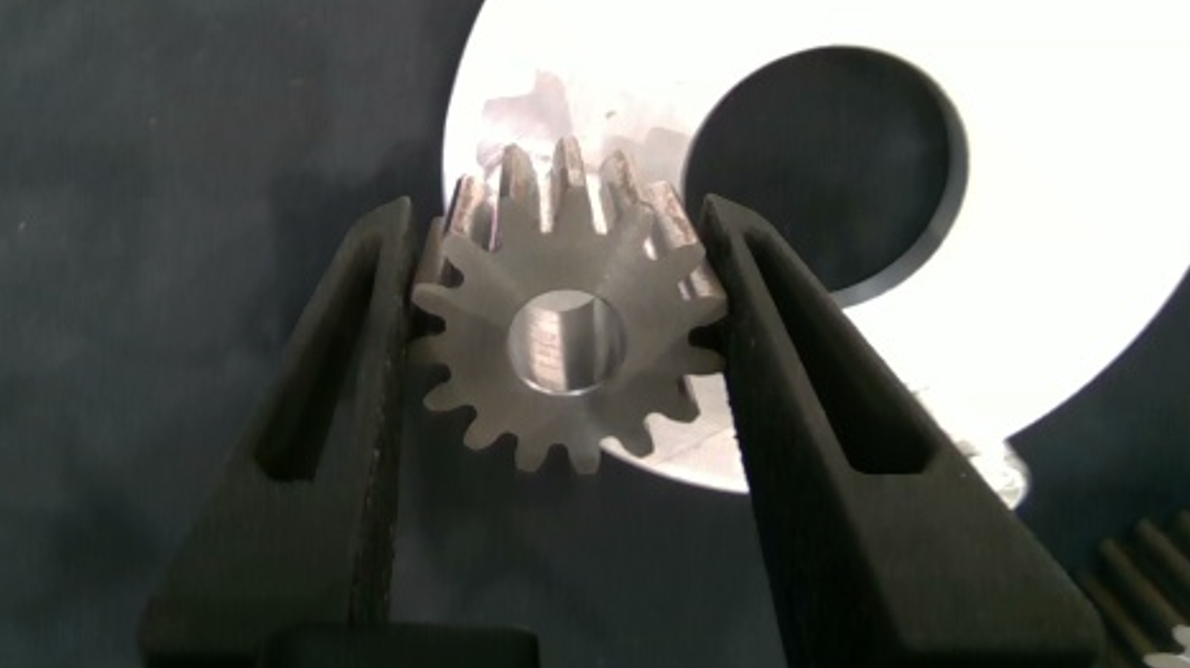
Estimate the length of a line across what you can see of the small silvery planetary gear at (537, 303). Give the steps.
True size ≈ 3.8 cm
Edges: (416, 299), (724, 311)
Size in the image = sqrt((724 - 416)^2 + (311 - 299)^2) = 308 px
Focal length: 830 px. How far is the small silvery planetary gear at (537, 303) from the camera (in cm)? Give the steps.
Depth = focal length * true size / size in the image = 830 * 3.8 / 308 = 10.2 cm
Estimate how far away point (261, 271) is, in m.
0.176
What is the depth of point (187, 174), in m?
0.168
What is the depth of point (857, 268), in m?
0.163
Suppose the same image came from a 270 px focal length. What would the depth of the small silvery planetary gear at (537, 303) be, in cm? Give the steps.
Depth = focal length * true size / size in the image = 270 * 3.8 / 308 = 3.3 cm
